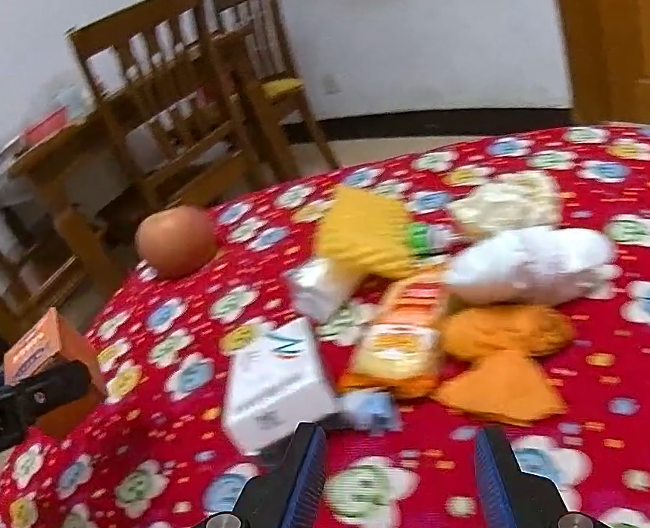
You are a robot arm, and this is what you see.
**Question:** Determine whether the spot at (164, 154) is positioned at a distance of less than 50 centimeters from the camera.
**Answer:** no

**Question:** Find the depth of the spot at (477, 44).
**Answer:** 155.9 centimeters

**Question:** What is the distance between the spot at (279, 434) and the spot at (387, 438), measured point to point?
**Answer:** 5.1 centimeters

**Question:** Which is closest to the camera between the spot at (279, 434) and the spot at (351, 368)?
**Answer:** the spot at (279, 434)

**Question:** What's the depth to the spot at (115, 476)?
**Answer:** 25.3 centimeters

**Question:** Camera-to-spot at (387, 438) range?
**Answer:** 20.6 centimeters

